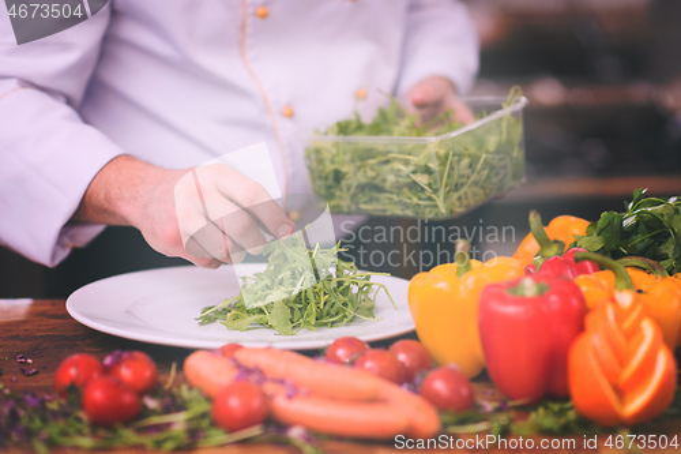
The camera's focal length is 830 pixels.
What's the minimum gripper opening that fits around the red tomato at x=109, y=401, in mm?
It's about 36 millimeters across.

How broad is the red bell pepper at x=530, y=334, in mm?
About 85 millimeters across.

What's the span of the clear plastic container along its longest direction, in mm?
227 millimeters.

